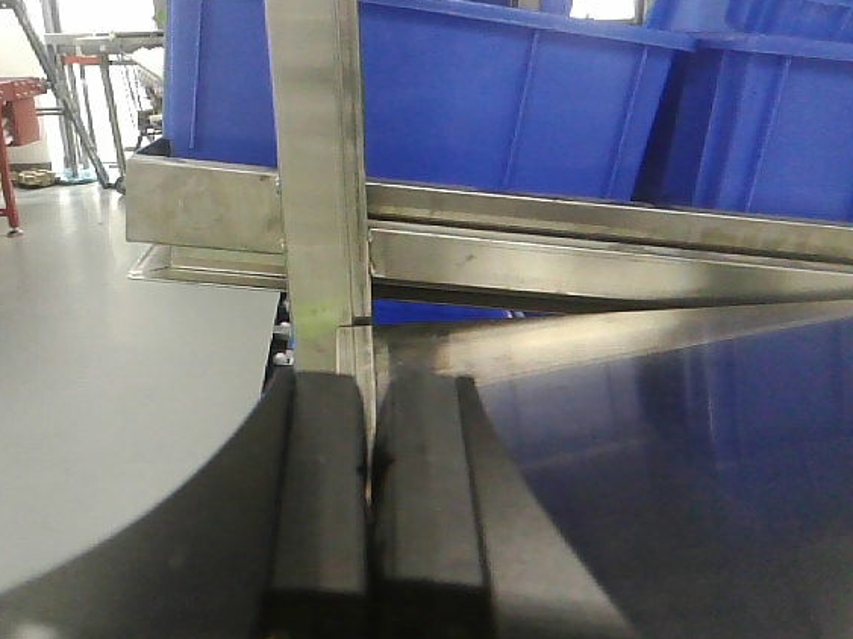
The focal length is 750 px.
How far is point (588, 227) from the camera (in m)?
0.612
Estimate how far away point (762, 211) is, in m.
0.647
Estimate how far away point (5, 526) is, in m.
1.313
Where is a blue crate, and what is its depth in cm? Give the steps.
Pixel: (759, 141)
Edges: (751, 210), (768, 37)
Apparent size = sqrt((768 - 751)^2 + (210 - 37)^2) = 174 px
True size: about 14.3 cm
Depth = focal length * true size / apparent size = 750 * 14.3 / 174 = 61.6 cm
